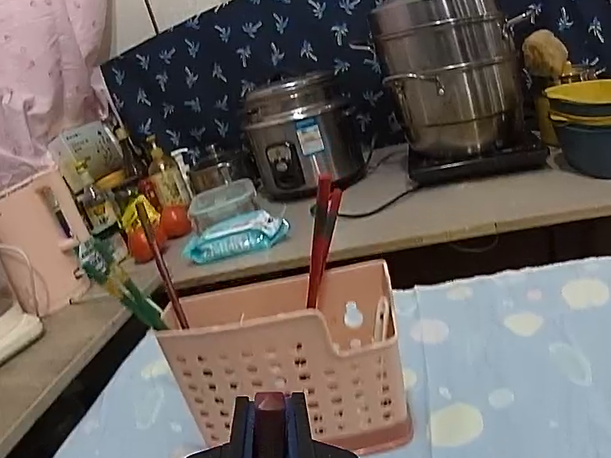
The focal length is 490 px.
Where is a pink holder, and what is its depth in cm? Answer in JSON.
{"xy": [249, 340], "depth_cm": 35.2}
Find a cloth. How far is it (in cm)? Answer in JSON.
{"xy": [570, 417], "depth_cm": 33.6}
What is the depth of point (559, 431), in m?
0.328
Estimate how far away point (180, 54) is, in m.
1.234
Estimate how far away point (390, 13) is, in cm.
77.0
